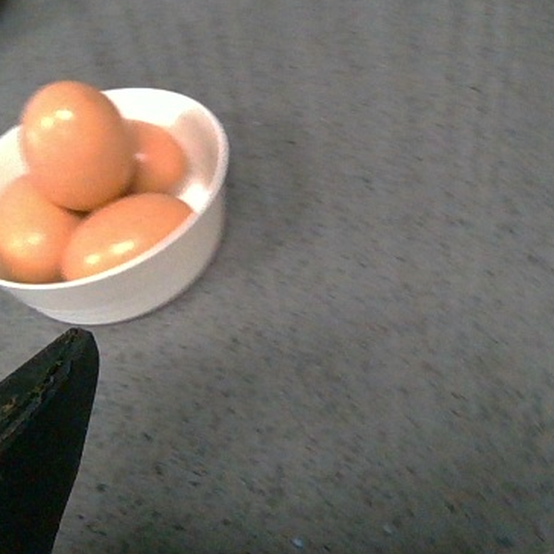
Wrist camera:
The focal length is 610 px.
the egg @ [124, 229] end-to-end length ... 0.051 metres
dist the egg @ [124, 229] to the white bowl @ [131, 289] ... 0.023 metres
